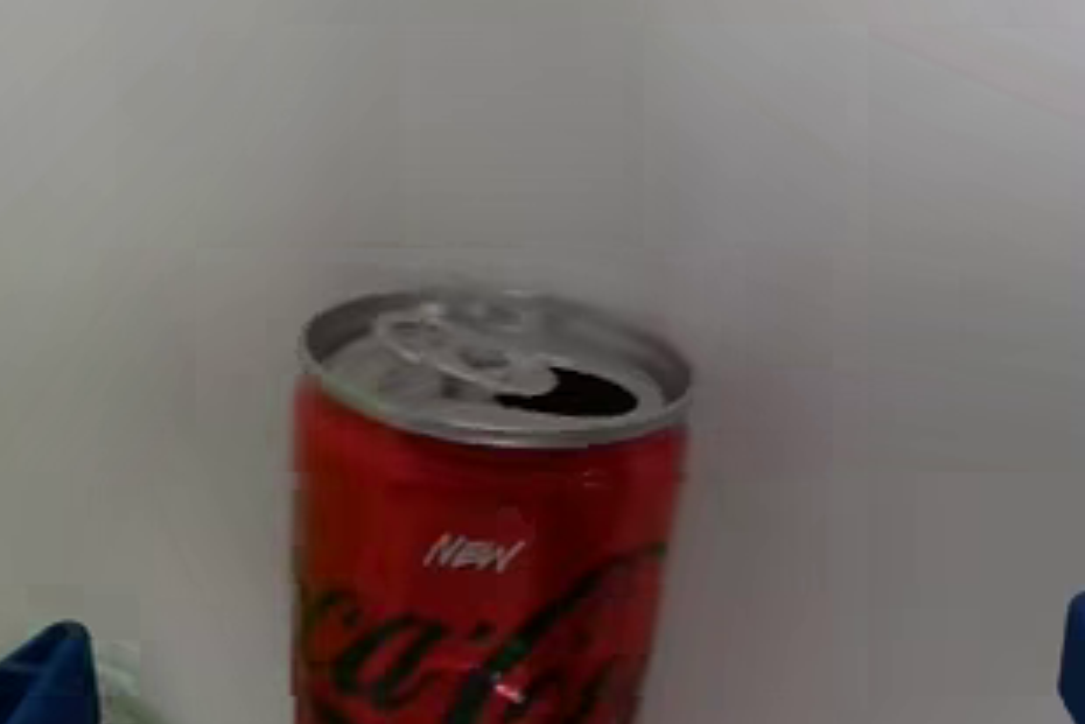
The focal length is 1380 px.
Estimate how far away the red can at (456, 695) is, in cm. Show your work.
Physical size ≈ 4.5 cm
Edges: (293, 681), (635, 712)
Apparent size = √((635 - 293)² + (712 - 681)²) = 343 px
Depth = focal length · physical size / apparent size = 1380 · 4.5 / 343 = 18.1 cm
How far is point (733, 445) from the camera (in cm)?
20.5
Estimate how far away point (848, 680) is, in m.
0.208
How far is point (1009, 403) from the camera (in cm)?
19.1
